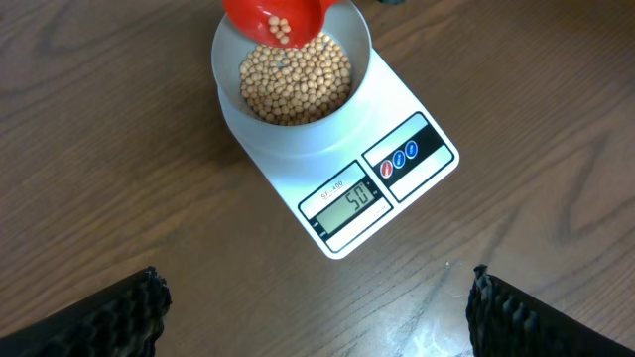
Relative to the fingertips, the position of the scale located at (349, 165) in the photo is higher.
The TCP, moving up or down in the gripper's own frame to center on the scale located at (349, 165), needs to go 0.043 meters down.
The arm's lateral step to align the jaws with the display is 0.034 meters right.
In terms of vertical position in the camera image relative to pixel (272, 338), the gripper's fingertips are further up.
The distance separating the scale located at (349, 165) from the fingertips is 0.199 meters.
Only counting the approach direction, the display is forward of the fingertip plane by 0.179 meters.
